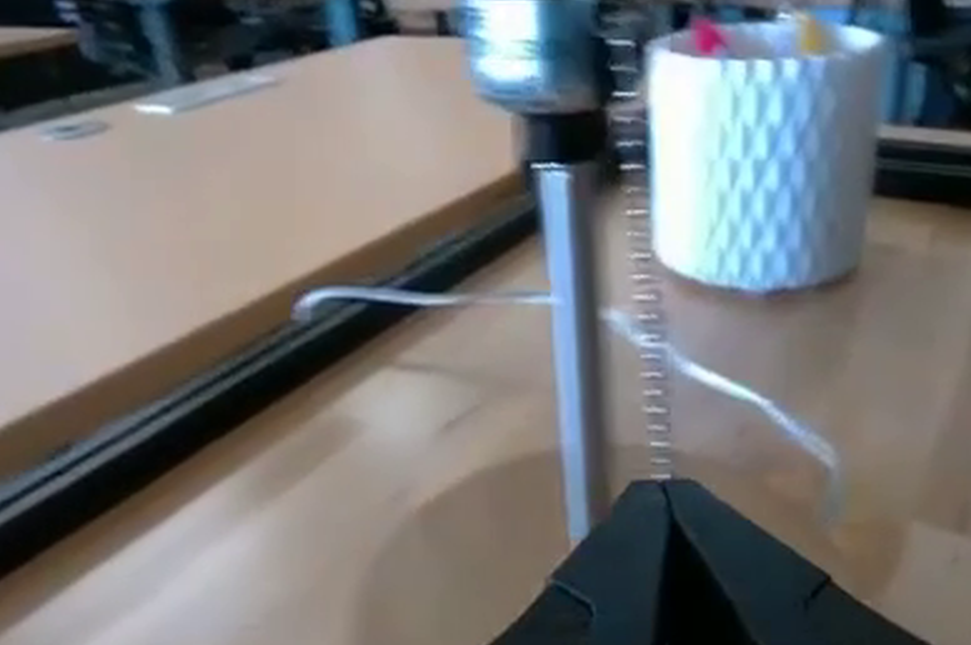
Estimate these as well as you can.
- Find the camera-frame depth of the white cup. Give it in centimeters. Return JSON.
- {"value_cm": 37.8}
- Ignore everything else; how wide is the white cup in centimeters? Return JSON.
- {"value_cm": 11.3}
